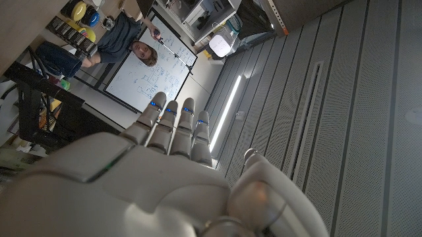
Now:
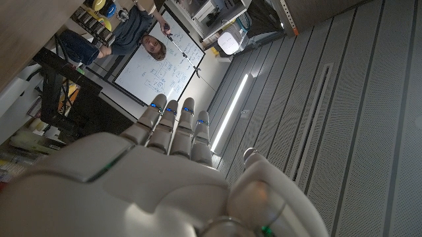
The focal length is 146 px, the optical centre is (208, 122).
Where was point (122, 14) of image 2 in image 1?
[108, 22]
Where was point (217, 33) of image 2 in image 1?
[209, 36]
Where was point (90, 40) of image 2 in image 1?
[72, 51]
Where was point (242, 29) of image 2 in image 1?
[233, 31]
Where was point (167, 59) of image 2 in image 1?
[158, 64]
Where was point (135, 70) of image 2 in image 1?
[126, 77]
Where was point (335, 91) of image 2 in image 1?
[327, 88]
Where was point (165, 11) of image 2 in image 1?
[155, 16]
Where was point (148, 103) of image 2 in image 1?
[141, 110]
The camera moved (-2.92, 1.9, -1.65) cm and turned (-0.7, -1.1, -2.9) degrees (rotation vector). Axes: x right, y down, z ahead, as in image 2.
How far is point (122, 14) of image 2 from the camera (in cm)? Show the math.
Match in image 1: (108, 22)
Lens distortion: small, but non-square pixels can throw off triangulation
Depth by eye ~ 93.8 cm
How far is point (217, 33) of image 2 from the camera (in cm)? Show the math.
Match in image 1: (209, 36)
Lens distortion: small, but non-square pixels can throw off triangulation
Depth by eye ~ 229.0 cm
